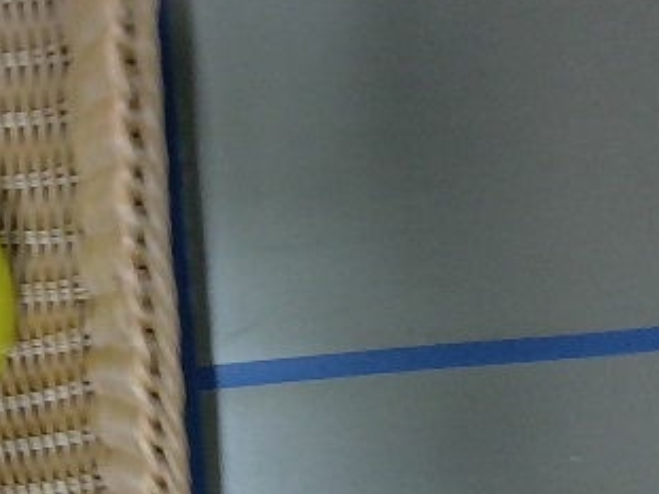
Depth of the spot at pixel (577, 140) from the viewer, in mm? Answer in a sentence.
From the viewpoint of this photo, the spot at pixel (577, 140) is 396 millimetres away.
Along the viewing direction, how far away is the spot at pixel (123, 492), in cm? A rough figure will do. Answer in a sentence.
Measured from the camera, the spot at pixel (123, 492) is 35 centimetres away.
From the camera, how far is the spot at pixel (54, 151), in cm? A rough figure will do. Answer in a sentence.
In camera coordinates, the spot at pixel (54, 151) has a depth of 36 centimetres.
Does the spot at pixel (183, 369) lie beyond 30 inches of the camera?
No
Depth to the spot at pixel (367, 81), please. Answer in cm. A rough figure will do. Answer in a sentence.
Relative to the camera, the spot at pixel (367, 81) sits at a depth of 38 centimetres.
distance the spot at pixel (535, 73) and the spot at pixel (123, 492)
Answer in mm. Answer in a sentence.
As the crow flies, the spot at pixel (535, 73) to the spot at pixel (123, 492) is 222 millimetres.
